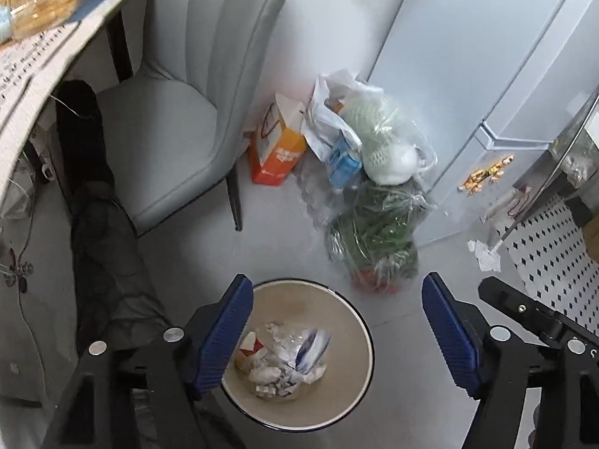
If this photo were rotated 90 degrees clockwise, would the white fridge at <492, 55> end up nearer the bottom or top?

Bottom.

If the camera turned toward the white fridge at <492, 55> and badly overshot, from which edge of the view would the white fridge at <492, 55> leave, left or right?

Left.

